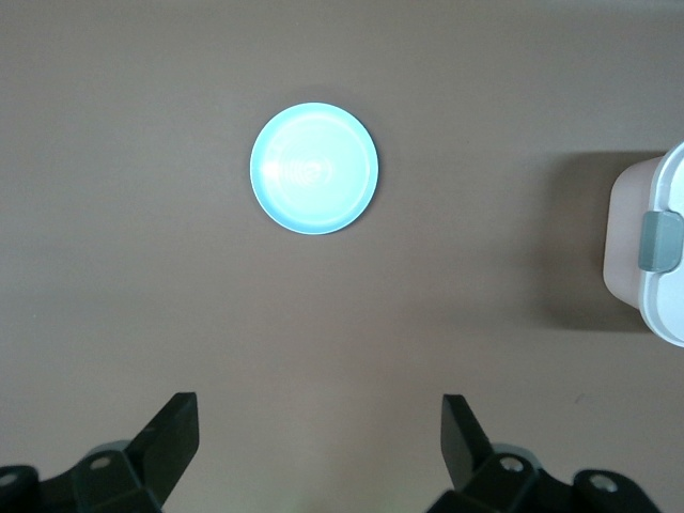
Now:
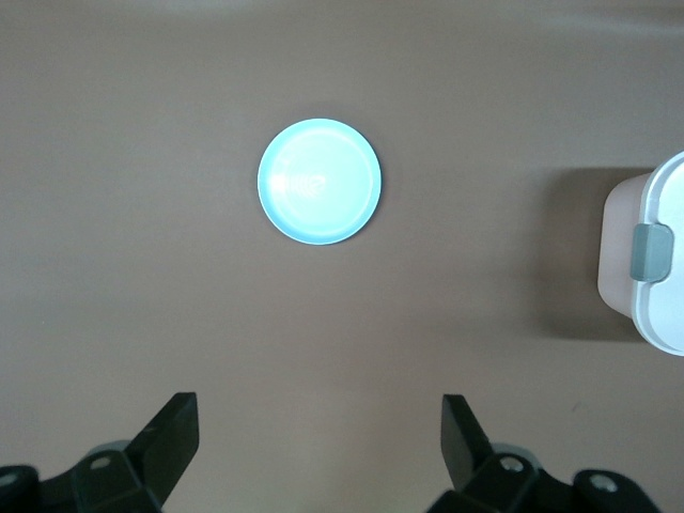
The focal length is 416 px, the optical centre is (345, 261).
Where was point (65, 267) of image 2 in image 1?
[56, 260]
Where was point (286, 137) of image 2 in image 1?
[279, 122]
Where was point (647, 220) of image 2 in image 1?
[657, 207]
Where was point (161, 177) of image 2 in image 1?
[151, 166]
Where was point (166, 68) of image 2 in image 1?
[153, 51]
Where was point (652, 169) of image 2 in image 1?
[663, 153]
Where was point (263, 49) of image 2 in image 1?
[253, 30]
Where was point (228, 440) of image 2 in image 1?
[225, 433]
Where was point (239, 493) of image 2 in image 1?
[238, 485]
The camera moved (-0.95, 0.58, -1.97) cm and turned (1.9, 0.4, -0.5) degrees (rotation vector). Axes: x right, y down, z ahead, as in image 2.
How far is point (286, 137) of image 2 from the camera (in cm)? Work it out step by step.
Match in image 1: (279, 122)
Lens distortion: small
With the camera's turn undone = (279, 122) rotated by (-1.9, -0.4, 0.5) degrees = (278, 136)
Shift in x = 278 - 286 = -8 px, too small to triangulate
Estimated depth ~ 61.7 cm
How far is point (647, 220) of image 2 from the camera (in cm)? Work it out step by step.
Match in image 1: (657, 207)
Lens distortion: small
With the camera's turn undone = (657, 207) rotated by (-1.9, -0.4, 0.5) degrees = (652, 224)
Shift in x = 652 - 647 = 5 px, too small to triangulate
Estimated depth ~ 46.1 cm
